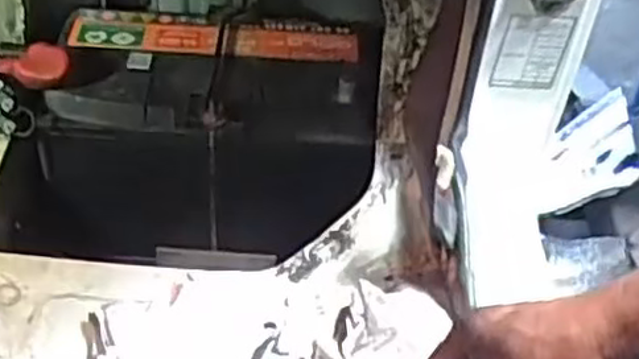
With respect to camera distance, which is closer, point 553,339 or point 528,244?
point 553,339

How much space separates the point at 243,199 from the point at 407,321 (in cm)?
24.1

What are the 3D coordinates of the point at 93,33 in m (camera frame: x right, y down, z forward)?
(-0.219, -0.142, 0.809)

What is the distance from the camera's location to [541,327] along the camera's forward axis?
18.30 inches

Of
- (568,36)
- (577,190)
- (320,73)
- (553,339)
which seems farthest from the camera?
(577,190)

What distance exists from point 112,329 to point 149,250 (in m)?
0.283

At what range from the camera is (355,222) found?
0.713 metres

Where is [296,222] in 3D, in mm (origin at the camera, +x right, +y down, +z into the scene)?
(-23, 41, 809)

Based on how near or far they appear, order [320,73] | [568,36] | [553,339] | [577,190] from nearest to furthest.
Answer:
[553,339] → [568,36] → [320,73] → [577,190]

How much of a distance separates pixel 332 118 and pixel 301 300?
0.560 feet

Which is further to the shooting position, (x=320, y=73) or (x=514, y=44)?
(x=320, y=73)

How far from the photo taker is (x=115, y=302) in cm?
63.8

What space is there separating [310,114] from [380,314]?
209mm

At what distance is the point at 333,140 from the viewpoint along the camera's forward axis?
74.5 centimetres

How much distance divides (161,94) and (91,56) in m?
0.099

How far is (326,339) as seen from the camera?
2.076 feet

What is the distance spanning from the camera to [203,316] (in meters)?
0.608

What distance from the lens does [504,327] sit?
1.557 feet

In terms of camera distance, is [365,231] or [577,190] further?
[577,190]

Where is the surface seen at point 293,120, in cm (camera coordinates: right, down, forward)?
(-2.3, -5.0, 73.7)

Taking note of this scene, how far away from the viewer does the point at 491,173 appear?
5.869 feet

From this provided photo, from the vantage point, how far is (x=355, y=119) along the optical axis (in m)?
0.748

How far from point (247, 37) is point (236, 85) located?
9.3cm
